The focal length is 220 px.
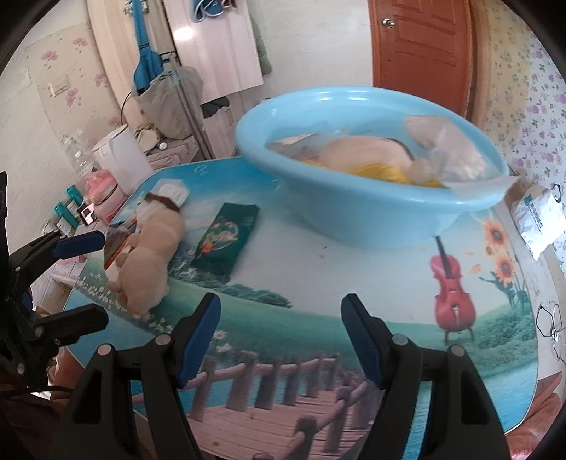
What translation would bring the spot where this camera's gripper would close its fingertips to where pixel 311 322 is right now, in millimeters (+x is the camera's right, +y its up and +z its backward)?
(22, -24, -19)

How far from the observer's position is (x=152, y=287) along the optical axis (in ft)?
0.49

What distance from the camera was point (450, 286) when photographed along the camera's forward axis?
14.0cm

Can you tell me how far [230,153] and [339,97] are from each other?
1100 mm

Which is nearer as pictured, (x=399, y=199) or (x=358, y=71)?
(x=399, y=199)

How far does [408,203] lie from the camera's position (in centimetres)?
8.4

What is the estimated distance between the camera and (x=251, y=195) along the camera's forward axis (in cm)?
25.3

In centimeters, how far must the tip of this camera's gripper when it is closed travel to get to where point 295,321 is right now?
3.4

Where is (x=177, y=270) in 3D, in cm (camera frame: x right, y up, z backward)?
(-10.3, -3.2, -19.8)

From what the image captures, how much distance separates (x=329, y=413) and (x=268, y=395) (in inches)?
1.68

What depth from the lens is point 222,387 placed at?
124 mm

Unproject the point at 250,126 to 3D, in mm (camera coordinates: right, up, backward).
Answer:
(-26, 100, -172)

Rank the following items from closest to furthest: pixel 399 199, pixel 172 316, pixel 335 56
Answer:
1. pixel 399 199
2. pixel 172 316
3. pixel 335 56

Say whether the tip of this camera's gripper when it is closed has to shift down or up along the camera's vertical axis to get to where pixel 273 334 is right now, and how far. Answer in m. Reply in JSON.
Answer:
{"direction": "down", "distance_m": 0.033}

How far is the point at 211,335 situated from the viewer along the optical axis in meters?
0.10

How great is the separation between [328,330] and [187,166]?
34.5 cm

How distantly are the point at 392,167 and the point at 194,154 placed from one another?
0.86 m

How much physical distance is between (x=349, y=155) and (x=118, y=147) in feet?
1.77

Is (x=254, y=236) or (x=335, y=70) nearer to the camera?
(x=254, y=236)

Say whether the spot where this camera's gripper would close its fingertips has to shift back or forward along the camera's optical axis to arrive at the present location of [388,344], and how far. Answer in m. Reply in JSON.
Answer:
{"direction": "back", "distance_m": 0.059}

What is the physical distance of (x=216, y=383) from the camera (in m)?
0.13

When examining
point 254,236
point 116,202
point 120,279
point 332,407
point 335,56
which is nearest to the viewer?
point 332,407

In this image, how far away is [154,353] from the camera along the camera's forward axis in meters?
0.06

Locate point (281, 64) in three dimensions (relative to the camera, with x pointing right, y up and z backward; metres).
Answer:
(0.004, 1.170, -1.114)

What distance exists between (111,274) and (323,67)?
159.1cm

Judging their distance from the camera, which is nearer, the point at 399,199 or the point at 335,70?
the point at 399,199

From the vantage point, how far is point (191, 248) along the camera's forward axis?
0.21 metres
